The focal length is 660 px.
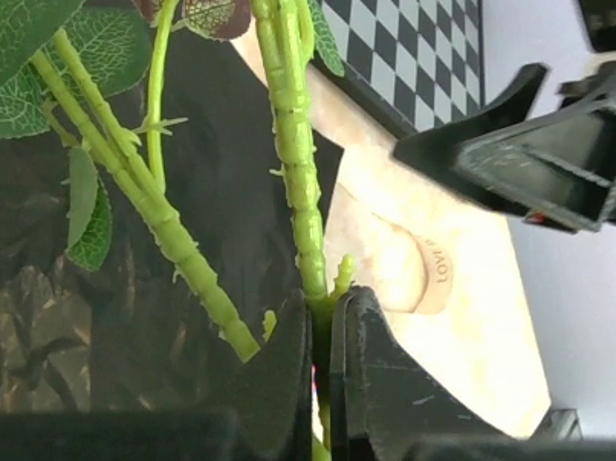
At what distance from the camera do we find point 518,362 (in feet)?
2.445

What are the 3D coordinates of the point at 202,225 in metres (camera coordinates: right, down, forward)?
(-0.062, -0.003, 0.391)

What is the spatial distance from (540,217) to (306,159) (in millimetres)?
279

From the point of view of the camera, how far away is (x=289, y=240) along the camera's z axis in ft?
1.494

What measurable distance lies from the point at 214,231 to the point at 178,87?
88 mm

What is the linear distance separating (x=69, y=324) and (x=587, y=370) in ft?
2.387

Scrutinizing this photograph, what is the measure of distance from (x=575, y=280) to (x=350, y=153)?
17.46 inches

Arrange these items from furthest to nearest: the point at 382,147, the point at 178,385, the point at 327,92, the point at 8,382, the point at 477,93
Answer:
the point at 477,93 > the point at 382,147 > the point at 327,92 > the point at 178,385 > the point at 8,382

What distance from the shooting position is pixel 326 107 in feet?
1.704

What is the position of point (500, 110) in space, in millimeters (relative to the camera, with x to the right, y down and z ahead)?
(120, -75, 404)

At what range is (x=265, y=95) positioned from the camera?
1.493 ft

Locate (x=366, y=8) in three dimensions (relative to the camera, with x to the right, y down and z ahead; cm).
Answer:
(5.0, -19.0, 55.9)

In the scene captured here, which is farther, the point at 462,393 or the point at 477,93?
the point at 477,93

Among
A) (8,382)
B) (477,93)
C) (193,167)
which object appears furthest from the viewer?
(477,93)

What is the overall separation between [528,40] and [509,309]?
1.091ft

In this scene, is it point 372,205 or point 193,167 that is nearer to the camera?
point 193,167

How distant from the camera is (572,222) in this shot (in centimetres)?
32.7

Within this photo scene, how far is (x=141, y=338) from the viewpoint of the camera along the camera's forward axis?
1.127 ft

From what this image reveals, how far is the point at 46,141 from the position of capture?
1.042 feet

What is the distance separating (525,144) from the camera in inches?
12.75

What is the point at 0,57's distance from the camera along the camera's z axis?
15.6 cm

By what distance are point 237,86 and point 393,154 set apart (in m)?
0.117
